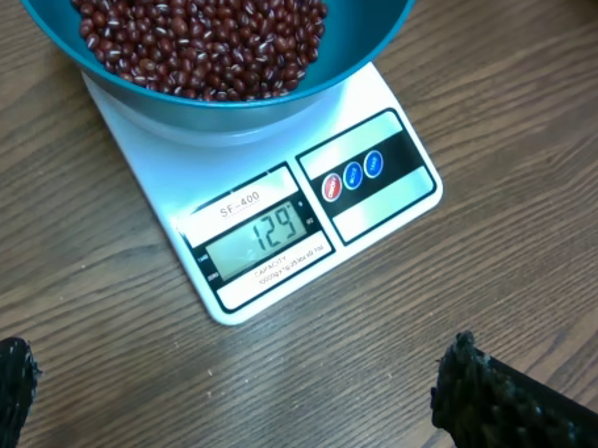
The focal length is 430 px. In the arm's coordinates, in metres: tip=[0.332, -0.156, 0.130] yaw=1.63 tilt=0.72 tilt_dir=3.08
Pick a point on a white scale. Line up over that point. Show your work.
White scale: at (255, 225)
Spot straight below the gripper: (215, 342)
Offset right in the picture ≈ 0.019 m
Offset up in the picture ≈ 0.060 m
Picture right, in the arm's axes = (cos(yaw), sin(yaw)) = (cos(1.63), sin(1.63)) = (-0.059, 0.998)
Picture up, in the arm's axes = (-sin(yaw), cos(yaw)) = (-0.998, -0.059)
Move = offset right × picture right + offset up × picture up = 0.019 × (-0.059, 0.998) + 0.060 × (-0.998, -0.059) = (-0.061, 0.015) m
Target = tip + move = (0.332, -0.156) + (-0.061, 0.015) = (0.271, -0.141) m
Length of the move = √((-0.061)² + 0.015²) = 0.063 m
Lined up before moving (within 0.02 m)? 0.063 ≥ 0.02, so no
